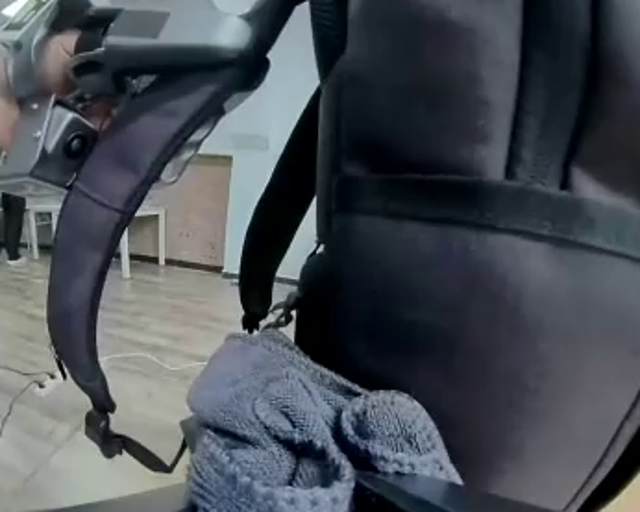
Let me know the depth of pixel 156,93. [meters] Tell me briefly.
I'd estimate 0.15 metres.
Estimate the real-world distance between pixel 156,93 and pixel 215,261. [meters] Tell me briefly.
It's about 3.48 metres.
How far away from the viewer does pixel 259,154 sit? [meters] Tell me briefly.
Pixel 259,154 sits about 3.06 metres away.
